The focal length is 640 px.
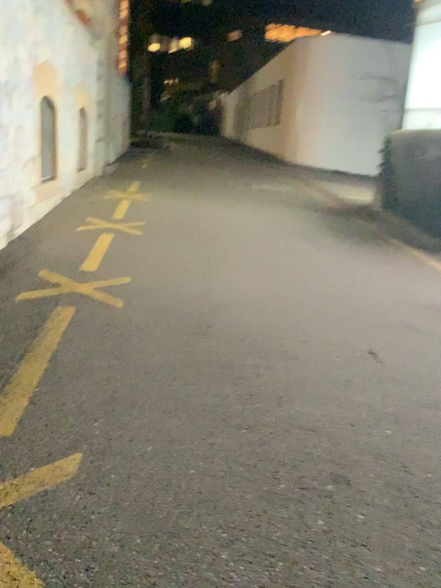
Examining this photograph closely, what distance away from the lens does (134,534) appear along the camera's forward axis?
88.2 inches

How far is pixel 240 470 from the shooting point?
2.74 metres

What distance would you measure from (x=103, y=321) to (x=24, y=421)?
1.54 metres

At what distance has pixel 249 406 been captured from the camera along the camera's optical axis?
3.38m

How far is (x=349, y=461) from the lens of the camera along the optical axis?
291 cm

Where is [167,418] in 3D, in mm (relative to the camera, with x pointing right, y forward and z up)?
(-260, 3145, -616)

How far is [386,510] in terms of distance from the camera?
8.38 ft

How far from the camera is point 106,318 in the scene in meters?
4.51

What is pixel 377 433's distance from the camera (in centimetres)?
322

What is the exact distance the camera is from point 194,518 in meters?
2.36

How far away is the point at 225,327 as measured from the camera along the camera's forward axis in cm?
457

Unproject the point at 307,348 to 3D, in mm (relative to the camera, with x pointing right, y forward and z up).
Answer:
(582, 4330, -369)

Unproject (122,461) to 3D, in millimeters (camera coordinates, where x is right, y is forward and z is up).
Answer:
(-421, 2716, -717)

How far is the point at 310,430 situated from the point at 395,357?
1404 millimetres
